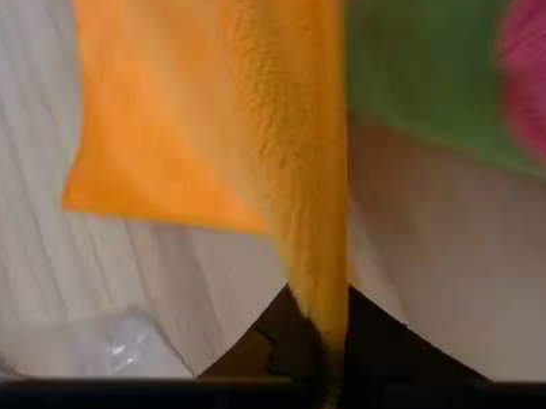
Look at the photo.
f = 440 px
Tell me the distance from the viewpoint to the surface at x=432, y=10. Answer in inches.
approximately 6.6 in
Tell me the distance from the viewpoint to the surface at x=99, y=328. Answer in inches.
approximately 12.8 in
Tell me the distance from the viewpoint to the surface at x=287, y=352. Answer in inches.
approximately 2.6 in
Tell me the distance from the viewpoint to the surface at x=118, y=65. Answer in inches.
approximately 10.7 in
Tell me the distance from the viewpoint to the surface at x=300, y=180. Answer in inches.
approximately 3.4 in
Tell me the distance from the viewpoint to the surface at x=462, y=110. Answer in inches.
approximately 6.8 in
